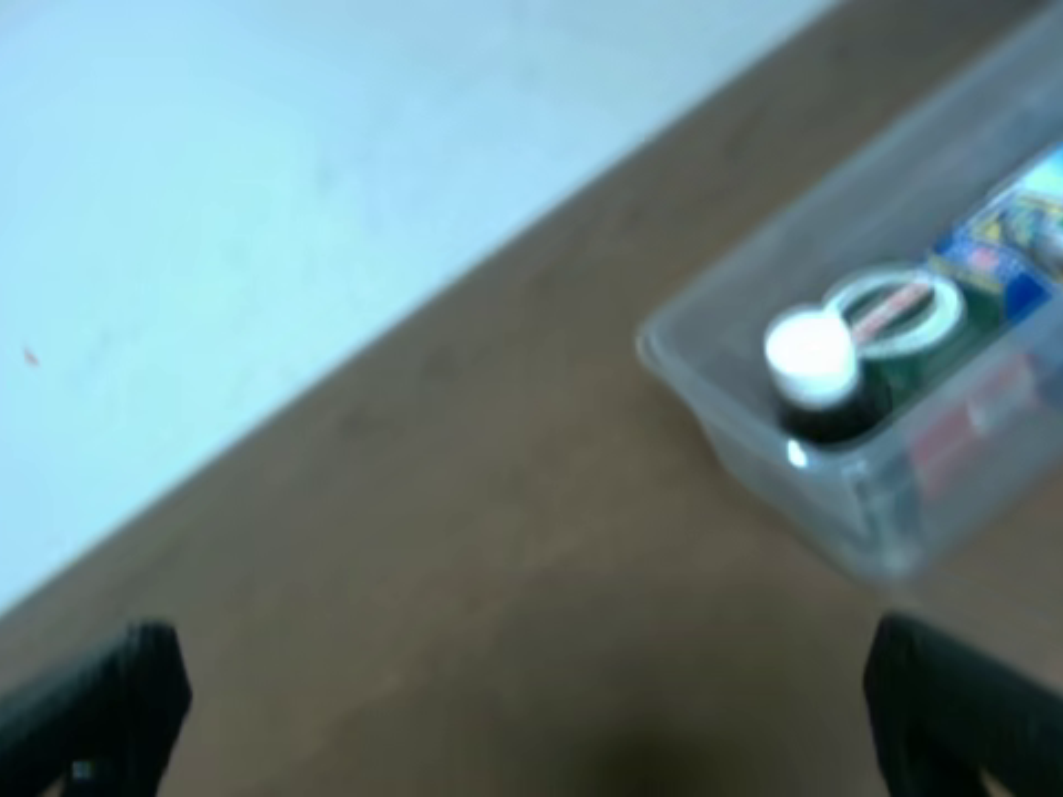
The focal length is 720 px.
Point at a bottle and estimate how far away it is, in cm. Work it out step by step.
Position in the image: (836, 401)
Edges: (780, 400), (856, 354)
Size in pixels = √((856 − 780)² + (400 − 354)²) = 89 px
True size ≈ 3.1 cm
Depth = focal length × true size ÷ size in pixels = 720 × 3.1 ÷ 89 = 25.1 cm
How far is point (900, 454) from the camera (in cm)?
25.5
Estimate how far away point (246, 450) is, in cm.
65.9
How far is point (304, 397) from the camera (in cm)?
67.5
